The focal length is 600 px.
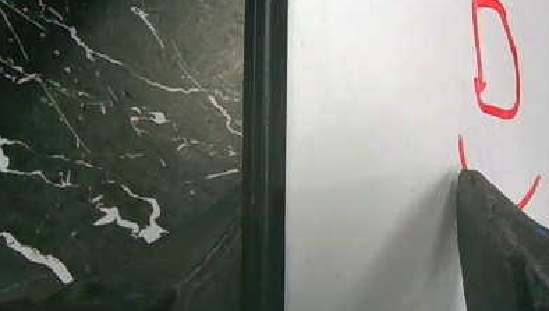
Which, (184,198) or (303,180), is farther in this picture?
(184,198)

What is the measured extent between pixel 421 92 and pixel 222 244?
0.058 meters

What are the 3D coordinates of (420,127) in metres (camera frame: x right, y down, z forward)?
(0.032, -0.006, 0.130)

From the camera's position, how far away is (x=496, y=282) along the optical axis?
0.095 metres

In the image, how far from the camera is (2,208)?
0.334 m

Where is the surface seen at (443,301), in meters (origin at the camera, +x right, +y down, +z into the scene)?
(0.040, 0.034, 0.140)

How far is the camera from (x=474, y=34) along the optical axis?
0.481 feet

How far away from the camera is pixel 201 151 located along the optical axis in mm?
331

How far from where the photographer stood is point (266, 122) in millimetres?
99

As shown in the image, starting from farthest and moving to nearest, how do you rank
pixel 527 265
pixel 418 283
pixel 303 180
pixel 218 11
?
pixel 218 11 > pixel 418 283 > pixel 303 180 > pixel 527 265

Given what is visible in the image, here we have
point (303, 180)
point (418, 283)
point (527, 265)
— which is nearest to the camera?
point (527, 265)

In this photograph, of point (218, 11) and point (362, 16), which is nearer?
point (362, 16)

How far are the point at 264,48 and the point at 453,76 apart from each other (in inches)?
2.39

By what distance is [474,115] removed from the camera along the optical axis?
14.8cm

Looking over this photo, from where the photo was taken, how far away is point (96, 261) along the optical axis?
1.097 feet

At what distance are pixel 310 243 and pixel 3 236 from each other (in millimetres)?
270

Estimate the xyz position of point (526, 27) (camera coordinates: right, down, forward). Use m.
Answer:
(0.076, -0.039, 0.170)

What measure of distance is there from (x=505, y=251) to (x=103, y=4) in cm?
28.6

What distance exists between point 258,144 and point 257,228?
1.4cm

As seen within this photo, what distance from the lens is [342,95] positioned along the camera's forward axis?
11.1 centimetres

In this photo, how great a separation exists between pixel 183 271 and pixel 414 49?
2.75 inches

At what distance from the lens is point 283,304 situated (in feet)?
0.333

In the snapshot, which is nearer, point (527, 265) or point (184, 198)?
point (527, 265)
